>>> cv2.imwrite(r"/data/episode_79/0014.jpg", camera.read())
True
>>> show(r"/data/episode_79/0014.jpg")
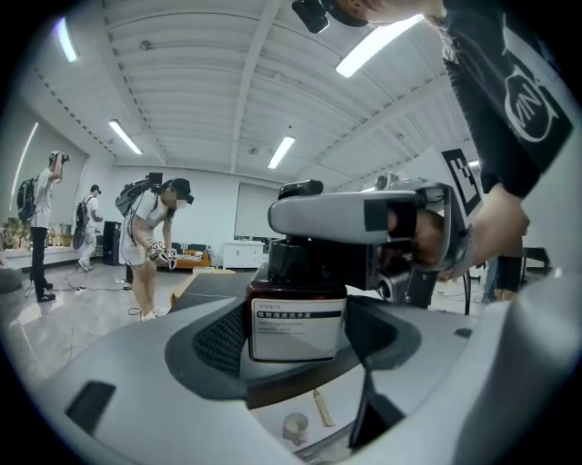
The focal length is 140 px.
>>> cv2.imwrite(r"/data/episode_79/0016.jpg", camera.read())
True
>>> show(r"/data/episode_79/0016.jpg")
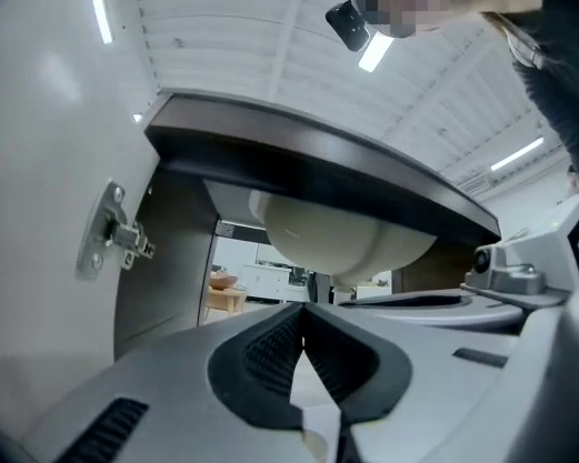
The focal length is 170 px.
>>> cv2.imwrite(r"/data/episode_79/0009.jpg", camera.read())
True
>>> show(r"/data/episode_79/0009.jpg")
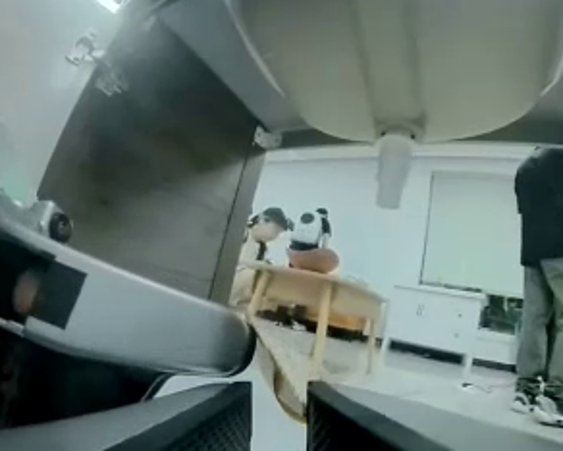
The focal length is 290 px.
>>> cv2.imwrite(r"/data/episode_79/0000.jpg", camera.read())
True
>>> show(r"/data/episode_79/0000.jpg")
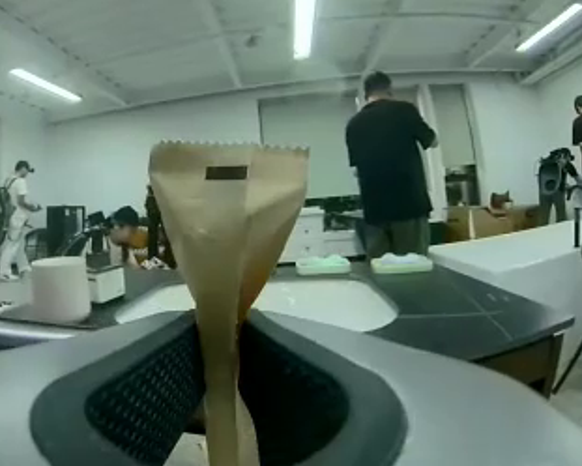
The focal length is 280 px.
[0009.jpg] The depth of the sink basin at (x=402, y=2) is 25.4 cm.
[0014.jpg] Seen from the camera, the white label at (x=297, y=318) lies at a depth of 7.8 cm.
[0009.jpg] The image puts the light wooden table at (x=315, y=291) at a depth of 112.5 cm.
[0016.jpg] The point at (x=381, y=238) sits 27.4 cm from the camera.
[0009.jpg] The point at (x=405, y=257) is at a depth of 377.9 cm.
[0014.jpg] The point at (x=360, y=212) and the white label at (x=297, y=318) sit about 8.3 cm from each other.
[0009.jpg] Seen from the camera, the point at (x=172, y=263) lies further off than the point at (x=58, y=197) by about 18.0 cm.
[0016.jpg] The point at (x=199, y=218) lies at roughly 35.5 cm from the camera.
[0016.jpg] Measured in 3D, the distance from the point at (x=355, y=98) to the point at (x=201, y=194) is 253.3 cm.
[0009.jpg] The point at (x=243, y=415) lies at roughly 9.2 cm from the camera.
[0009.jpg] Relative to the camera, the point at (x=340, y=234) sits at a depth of 428.5 cm.
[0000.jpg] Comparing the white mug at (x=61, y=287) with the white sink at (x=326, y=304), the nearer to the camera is the white mug.
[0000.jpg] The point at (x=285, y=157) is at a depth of 9.3 cm.
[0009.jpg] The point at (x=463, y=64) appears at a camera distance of 28.2 cm.
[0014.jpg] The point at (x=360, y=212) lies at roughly 9.2 cm from the camera.
